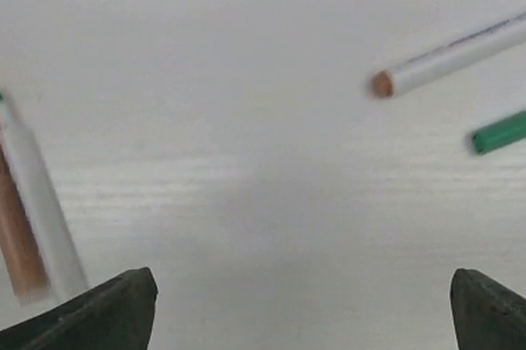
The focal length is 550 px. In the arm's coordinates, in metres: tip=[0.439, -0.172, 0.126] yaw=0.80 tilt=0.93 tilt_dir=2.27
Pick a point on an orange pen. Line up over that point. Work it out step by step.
Orange pen: pixel (28, 277)
Spot straight below the gripper: (283, 261)
Error right in the picture ~ -0.113 m
Error up in the picture ~ -0.006 m
Picture right, in the arm's axes = (cos(yaw), sin(yaw)) = (cos(0.80), sin(0.80)) = (0.697, 0.717)
Picture up, in the arm's axes = (-sin(yaw), cos(yaw)) = (-0.717, 0.697)
Move = error right * picture right + error up * picture up = -0.113 * (0.697, 0.717) + (-0.006) * (-0.717, 0.697) = (-0.074, -0.085) m
Target = tip + move = (0.439, -0.172) + (-0.074, -0.085) = (0.365, -0.257) m
Distance to move = sqrt((-0.074)**2 + (-0.085)**2) = 0.113 m
Lined up before moving (within 0.02 m)? 0.113 >= 0.02, so no
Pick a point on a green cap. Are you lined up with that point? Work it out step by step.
Green cap: pixel (522, 124)
Spot straight below the gripper: (283, 261)
Error right in the picture ~ 0.113 m
Error up in the picture ~ 0.063 m
Picture right, in the arm's axes = (cos(yaw), sin(yaw)) = (cos(0.80), sin(0.80)) = (0.697, 0.717)
Picture up, in the arm's axes = (-sin(yaw), cos(yaw)) = (-0.717, 0.697)
Move = error right * picture right + error up * picture up = 0.113 * (0.697, 0.717) + 0.063 * (-0.717, 0.697) = (0.034, 0.125) m
Target = tip + move = (0.439, -0.172) + (0.034, 0.125) = (0.473, -0.047) m
Distance to move = sqrt(0.034**2 + 0.125**2) = 0.130 m
Lined up (within 0.02 m)? 0.130 >= 0.02, so no
